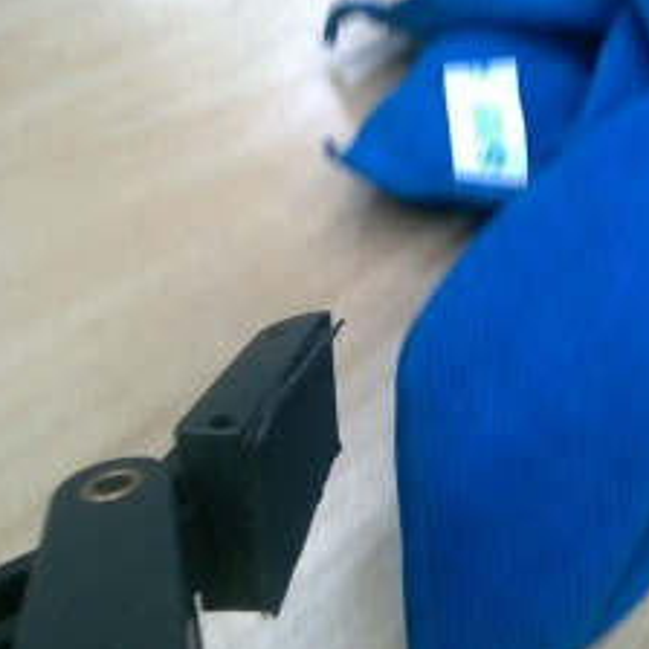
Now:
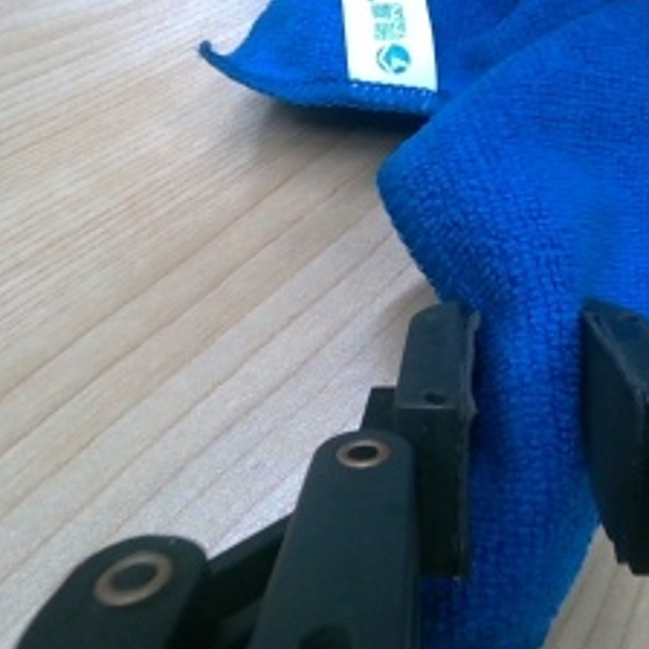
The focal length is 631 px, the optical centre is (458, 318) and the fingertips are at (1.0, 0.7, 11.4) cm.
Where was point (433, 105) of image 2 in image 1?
[521, 194]
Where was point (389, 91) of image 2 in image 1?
[487, 182]
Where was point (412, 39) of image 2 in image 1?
[508, 137]
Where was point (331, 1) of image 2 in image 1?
[437, 103]
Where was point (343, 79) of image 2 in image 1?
[445, 171]
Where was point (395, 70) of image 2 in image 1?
[493, 165]
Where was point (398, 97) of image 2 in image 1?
[494, 187]
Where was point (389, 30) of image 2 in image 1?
[488, 128]
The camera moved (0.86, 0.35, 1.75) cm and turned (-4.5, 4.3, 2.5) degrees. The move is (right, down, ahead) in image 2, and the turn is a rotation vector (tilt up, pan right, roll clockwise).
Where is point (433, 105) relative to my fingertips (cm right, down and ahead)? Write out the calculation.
Match in image 1: (521, 194)
Lens distortion: small
With the camera's turn undone = (521, 194) rotated by (4.5, -4.3, -2.5) degrees = (468, 141)
Parallax in y = 141 - 105 = 36 px
Pixels from centre = 141 - 318 = -177 px
Depth = (focal length · move down - pixels from centre · move ahead) / parallax = (631 · 0.35 - (-177) · 1.75) / 36 = (220.85 - (-309.75)) / 36 = 530.6 / 36 = 14.7 cm
Right of the camera = (x - centre x) · depth / focal length = (433 - 458) · 14.7 / 631 = -0.6 cm
Down from the camera = (y - centre y) · depth / focal length = (105 - 318) · 14.7 / 631 = -5.0 cm
Offset = (right, down, depth) - fingertips = (-0.6, -5.0, 14.7) - (1.0, 0.7, 11.4) = (-1.6, -5.7, 3.3) cm
If I closed now, would that point be between the fingertips? no
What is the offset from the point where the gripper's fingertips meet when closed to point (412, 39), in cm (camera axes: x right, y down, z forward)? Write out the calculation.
Match in image 1: (508, 137)
Lens distortion: small
With the camera's turn undone = (508, 137) rotated by (4.5, -4.3, -2.5) degrees = (452, 82)
Parallax in y = 82 - 39 = 43 px
Pixels from centre = 82 - 318 = -236 px
Depth = (focal length · move down - pixels from centre · move ahead) / parallax = (631 · 0.35 - (-236) · 1.75) / 43 = (220.85 - (-413)) / 43 = 633.85 / 43 = 14.7 cm
Right of the camera = (x - centre x) · depth / focal length = (412 - 458) · 14.7 / 631 = -1.1 cm
Down from the camera = (y - centre y) · depth / focal length = (39 - 318) · 14.7 / 631 = -6.5 cm
Offset = (right, down, depth) - fingertips = (-1.1, -6.5, 14.7) - (1.0, 0.7, 11.4) = (-2.1, -7.2, 3.3) cm
If I closed now, would that point be between the fingertips? no
